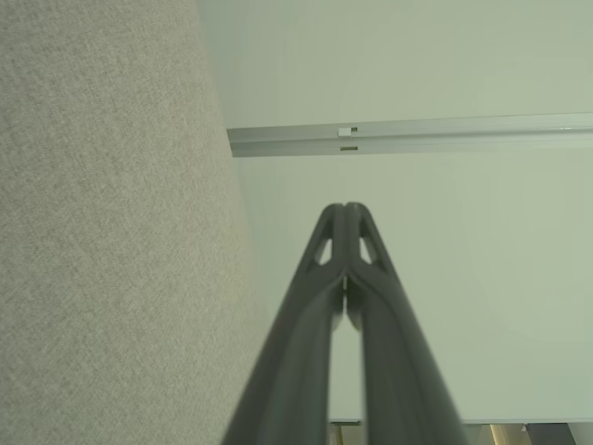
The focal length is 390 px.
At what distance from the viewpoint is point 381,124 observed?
636 mm

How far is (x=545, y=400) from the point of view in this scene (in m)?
1.002

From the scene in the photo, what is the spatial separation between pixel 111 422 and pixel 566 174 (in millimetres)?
724

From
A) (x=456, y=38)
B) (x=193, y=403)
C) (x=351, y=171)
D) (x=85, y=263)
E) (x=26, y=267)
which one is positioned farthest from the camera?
(x=351, y=171)

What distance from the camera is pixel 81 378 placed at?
18.9 centimetres

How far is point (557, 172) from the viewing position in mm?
621

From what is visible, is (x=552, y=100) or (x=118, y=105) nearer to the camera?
(x=118, y=105)

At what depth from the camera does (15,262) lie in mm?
155

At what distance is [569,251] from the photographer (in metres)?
0.702

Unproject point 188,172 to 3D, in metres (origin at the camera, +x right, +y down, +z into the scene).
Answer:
(-0.080, -0.038, 0.293)

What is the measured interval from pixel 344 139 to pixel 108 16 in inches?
19.49

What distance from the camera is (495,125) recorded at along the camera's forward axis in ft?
1.992

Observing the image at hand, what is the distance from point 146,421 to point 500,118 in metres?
0.635

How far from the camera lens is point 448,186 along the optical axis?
2.169ft

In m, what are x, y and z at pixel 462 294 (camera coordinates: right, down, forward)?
(0.360, 0.157, 0.811)

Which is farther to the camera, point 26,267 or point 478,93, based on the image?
point 478,93

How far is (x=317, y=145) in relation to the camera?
67.1cm

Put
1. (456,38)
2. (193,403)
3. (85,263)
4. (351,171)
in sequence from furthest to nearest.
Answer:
(351,171)
(456,38)
(193,403)
(85,263)

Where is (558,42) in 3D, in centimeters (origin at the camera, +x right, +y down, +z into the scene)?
(39.8, -27.4, 52.4)

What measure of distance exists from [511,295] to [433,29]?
576mm

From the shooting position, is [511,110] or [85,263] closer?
[85,263]

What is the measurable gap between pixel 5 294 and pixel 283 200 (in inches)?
24.17

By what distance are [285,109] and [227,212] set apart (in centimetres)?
33.7
